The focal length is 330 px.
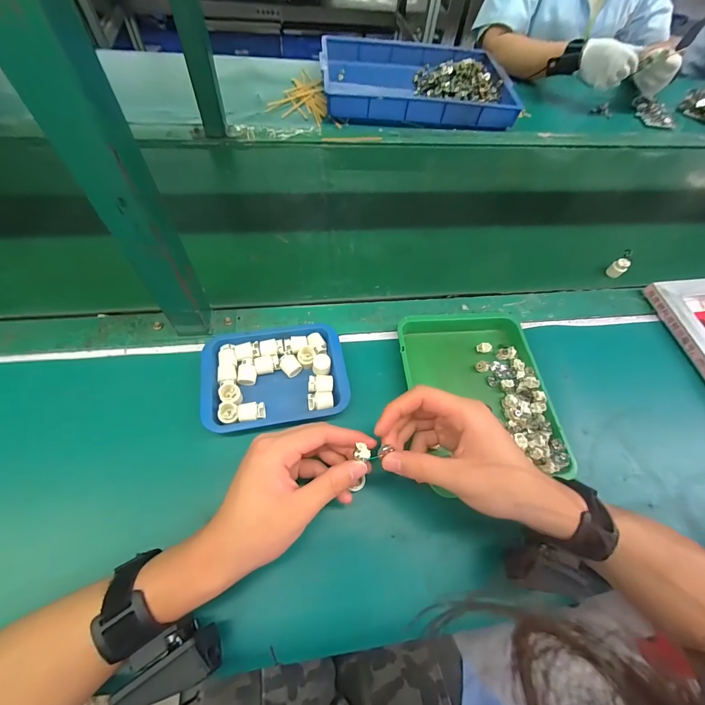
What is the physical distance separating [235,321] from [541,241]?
486 millimetres

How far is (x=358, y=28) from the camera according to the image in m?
1.43

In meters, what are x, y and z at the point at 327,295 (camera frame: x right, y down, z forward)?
(-0.036, -0.082, 0.474)

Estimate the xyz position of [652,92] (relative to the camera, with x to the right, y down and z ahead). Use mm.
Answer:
(668, -578, 738)

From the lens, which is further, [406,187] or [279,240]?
[406,187]

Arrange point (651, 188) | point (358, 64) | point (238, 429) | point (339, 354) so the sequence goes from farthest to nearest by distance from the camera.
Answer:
point (651, 188) > point (358, 64) > point (339, 354) > point (238, 429)

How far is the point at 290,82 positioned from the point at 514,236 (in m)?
0.58

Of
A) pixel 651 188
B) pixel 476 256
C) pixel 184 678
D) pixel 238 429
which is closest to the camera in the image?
pixel 184 678

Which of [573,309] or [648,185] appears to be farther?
[648,185]

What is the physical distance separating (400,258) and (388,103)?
0.37m

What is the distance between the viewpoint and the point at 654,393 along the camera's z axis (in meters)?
0.42

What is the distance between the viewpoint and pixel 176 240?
30.9cm

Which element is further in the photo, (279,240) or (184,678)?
(279,240)

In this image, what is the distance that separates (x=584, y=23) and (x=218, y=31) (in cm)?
142.0

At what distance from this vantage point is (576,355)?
1.473 ft

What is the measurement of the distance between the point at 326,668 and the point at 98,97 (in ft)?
2.02

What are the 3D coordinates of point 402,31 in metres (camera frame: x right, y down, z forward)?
(0.209, -1.347, 1.392)

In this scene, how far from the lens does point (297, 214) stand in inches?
21.34

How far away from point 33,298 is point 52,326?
11.8cm

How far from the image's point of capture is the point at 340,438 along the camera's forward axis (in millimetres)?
276

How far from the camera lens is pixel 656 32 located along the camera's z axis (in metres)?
0.81

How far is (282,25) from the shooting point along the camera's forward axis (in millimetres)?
1414

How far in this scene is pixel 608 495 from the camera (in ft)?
1.20
